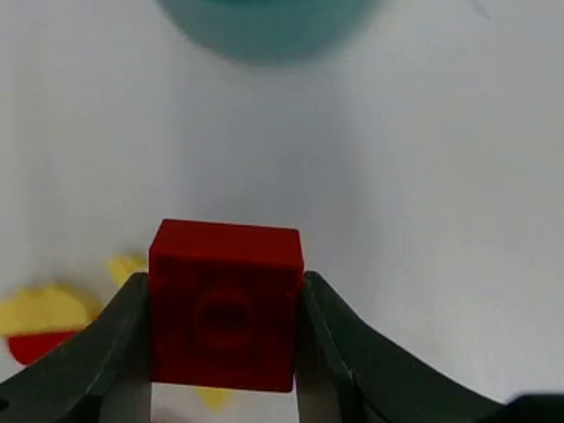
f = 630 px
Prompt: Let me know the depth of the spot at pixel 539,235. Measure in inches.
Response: 13.2

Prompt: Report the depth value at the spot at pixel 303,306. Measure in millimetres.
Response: 125

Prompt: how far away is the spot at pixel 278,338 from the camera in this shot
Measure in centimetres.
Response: 13.1

